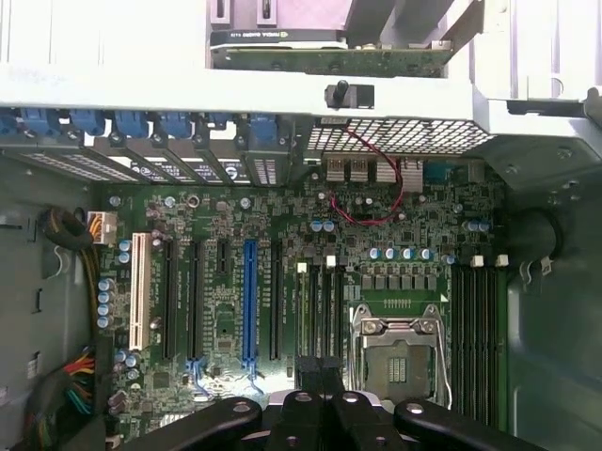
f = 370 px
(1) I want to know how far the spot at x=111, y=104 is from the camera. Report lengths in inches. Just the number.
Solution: 5.5
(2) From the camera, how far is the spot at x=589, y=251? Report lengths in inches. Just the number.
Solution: 8.8
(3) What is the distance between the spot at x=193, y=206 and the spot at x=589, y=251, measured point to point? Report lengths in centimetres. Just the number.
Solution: 27.1
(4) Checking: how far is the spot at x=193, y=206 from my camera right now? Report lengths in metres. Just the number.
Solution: 0.290
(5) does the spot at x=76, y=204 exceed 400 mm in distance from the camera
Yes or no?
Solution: no
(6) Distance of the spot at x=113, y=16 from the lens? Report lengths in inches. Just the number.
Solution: 11.9
